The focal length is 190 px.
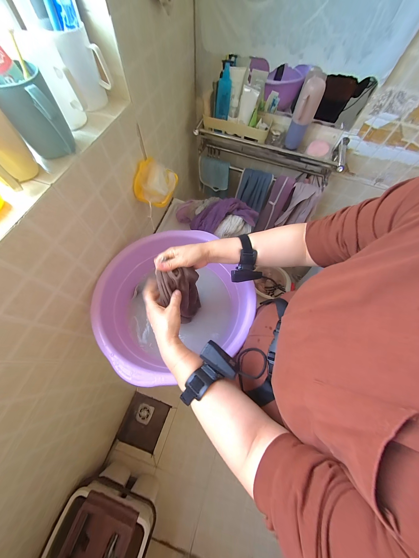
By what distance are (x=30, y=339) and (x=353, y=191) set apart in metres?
1.260

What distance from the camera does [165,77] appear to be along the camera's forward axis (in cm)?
52.7

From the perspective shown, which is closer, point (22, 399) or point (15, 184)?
point (15, 184)

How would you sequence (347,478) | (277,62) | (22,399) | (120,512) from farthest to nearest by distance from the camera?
(120,512)
(277,62)
(22,399)
(347,478)

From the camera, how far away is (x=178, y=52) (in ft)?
1.755

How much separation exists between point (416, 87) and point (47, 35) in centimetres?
93.2

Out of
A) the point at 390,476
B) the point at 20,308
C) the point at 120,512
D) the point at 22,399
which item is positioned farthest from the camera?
the point at 120,512

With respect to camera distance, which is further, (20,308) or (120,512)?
(120,512)

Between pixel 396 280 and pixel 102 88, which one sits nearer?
pixel 396 280

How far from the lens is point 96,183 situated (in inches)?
16.81

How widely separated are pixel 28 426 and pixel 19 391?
0.400 ft

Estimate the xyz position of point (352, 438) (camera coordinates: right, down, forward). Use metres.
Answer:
(0.116, 0.129, 0.156)

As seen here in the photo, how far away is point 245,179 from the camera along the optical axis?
0.851 m

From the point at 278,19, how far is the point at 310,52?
0.396 ft

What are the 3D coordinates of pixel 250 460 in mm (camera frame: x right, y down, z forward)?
(55, 245, 260)

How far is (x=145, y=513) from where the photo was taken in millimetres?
766

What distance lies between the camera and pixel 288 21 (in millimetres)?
530

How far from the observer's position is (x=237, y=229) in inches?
29.34

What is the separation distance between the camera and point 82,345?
57.1 cm

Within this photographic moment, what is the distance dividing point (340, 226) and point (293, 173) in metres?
0.676

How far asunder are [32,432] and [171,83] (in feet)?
3.266

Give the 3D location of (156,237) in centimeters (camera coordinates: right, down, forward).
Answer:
(-16.3, -12.7, 58.8)

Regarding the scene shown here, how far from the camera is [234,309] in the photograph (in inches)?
23.92
